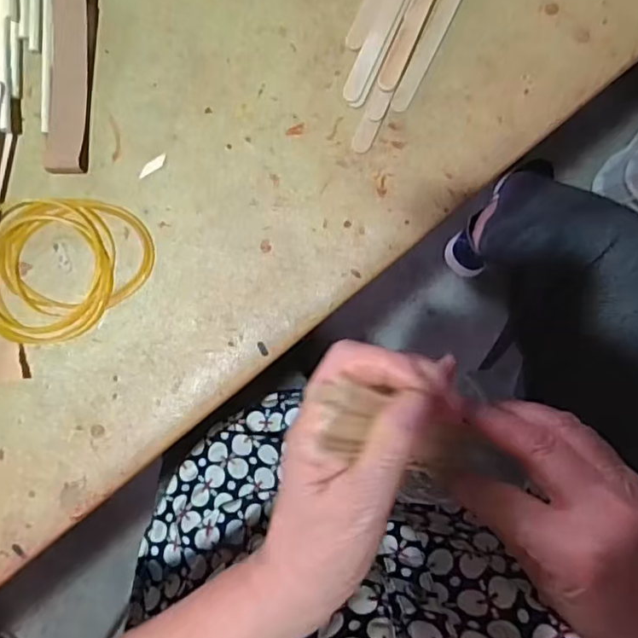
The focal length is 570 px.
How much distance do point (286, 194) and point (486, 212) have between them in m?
0.748

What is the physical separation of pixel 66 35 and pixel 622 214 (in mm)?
496

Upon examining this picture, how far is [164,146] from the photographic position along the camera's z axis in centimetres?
28.8

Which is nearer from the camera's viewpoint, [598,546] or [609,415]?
[598,546]

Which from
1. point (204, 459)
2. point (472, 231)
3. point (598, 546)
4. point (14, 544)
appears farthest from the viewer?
point (472, 231)

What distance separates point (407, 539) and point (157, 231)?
23.8cm

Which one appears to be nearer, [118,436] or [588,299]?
[118,436]

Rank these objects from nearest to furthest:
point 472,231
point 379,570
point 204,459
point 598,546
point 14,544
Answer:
point 598,546 → point 14,544 → point 379,570 → point 204,459 → point 472,231

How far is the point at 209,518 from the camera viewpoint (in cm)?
45.1

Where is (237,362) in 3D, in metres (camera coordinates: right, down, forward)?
(-0.040, 0.021, 0.281)

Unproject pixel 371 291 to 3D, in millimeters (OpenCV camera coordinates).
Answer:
(92, -50, 1002)

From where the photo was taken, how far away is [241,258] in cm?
28.3

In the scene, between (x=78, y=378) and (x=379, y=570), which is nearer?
(x=78, y=378)

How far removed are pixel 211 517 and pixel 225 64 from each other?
330 millimetres

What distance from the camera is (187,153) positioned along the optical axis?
28.8 centimetres

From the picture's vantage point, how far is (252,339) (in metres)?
0.280

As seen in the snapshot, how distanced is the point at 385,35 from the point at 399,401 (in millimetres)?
181

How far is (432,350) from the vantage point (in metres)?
1.024

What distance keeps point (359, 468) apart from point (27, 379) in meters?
0.170

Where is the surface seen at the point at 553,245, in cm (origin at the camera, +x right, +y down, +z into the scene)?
(23.4, -7.4, 56.7)

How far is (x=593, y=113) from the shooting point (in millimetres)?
1018

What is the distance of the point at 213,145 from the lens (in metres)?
0.287

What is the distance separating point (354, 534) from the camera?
0.249 m
